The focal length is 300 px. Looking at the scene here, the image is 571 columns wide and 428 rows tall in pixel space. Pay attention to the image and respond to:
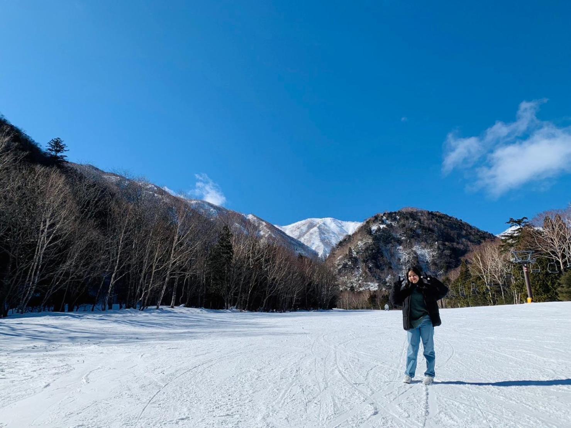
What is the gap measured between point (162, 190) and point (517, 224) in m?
62.8

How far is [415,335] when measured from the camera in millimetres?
4609

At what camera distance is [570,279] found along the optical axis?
3431cm

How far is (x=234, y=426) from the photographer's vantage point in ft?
9.95

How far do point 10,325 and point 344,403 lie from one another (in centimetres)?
1408

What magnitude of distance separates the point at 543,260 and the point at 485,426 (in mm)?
51907

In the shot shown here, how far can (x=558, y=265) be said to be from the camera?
134ft

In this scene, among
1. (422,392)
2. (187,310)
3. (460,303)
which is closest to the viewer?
(422,392)

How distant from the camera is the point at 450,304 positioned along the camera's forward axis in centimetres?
7838

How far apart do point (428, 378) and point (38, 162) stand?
1750 inches

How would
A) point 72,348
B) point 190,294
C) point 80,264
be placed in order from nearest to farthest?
point 72,348
point 80,264
point 190,294

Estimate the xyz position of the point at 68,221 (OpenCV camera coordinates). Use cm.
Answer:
(-1407, 50, 1970)

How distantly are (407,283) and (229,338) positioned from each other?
7623mm

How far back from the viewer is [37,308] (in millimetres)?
25391

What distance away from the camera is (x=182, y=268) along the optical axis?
32406 mm

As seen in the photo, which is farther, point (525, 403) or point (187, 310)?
point (187, 310)

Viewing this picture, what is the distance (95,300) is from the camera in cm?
2889

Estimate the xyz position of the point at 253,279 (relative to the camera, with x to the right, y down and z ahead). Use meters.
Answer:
(-4.38, 8.80, 40.91)

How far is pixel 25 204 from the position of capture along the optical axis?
736 inches

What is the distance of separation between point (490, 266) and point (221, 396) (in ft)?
206

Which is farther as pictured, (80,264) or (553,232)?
(553,232)

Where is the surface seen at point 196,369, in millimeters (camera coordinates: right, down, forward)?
(-1619, 2836, 5527)

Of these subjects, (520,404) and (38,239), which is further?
(38,239)
